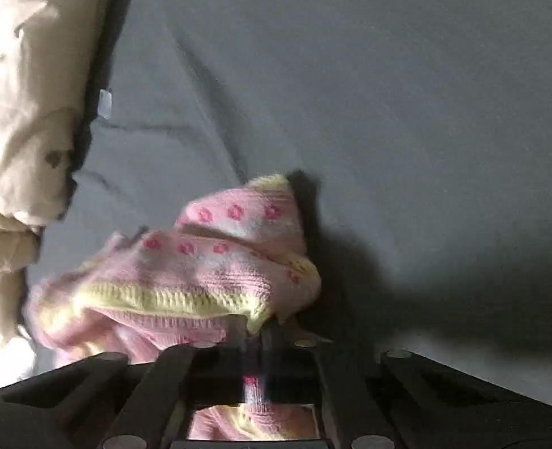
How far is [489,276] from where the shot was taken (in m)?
0.131

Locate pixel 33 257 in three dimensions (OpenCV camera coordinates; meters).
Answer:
(-0.408, 0.057, 0.630)

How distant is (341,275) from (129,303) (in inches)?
3.44

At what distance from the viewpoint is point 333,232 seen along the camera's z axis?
0.603 feet

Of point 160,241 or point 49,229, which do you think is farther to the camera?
point 49,229

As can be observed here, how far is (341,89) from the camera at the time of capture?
18.9 cm

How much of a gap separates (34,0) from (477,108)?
51.1cm

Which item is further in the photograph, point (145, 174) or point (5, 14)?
point (5, 14)

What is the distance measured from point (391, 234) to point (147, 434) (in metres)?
0.126

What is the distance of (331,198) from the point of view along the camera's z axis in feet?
0.615

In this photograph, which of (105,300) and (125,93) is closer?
(105,300)

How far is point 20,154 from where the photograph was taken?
430 millimetres

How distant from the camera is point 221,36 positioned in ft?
0.893

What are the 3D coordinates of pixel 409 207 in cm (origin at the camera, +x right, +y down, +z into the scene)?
(5.1, -0.6, 15.8)

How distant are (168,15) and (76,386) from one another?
36.0 cm

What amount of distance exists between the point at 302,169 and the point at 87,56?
15.76 inches

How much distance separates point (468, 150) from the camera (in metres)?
0.141

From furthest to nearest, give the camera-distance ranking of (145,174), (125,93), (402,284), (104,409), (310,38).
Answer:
(125,93), (145,174), (310,38), (402,284), (104,409)

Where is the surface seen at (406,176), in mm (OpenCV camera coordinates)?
(51, -19, 160)

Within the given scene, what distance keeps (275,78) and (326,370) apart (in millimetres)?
179

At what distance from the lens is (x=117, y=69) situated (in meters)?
0.430

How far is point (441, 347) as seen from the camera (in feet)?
0.460

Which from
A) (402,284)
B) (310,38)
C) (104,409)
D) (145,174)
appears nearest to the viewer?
(104,409)
